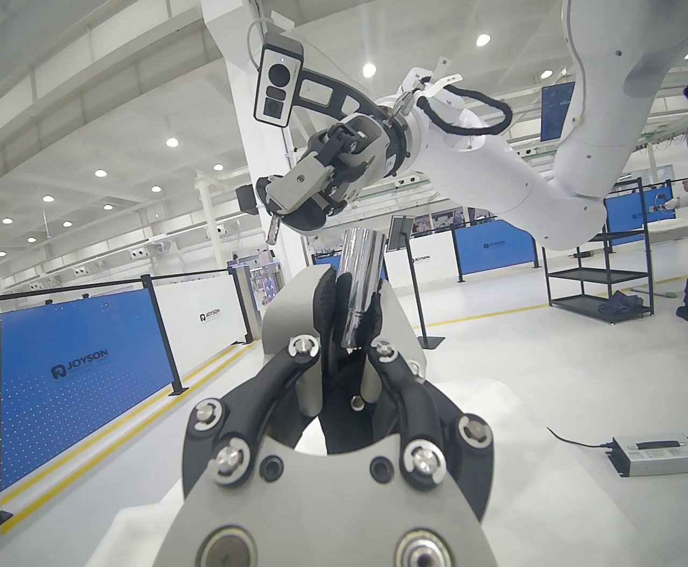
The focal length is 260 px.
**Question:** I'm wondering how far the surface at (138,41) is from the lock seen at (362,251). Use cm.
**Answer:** 654.3 cm

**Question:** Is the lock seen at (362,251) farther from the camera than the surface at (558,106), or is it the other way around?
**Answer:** the surface at (558,106)

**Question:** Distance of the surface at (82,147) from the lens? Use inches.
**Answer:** 189.7 in

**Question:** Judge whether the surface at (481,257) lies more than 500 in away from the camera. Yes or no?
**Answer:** no

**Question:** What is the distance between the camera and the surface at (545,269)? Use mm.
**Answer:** 2566 mm

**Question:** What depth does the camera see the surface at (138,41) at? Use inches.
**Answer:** 155.1 in

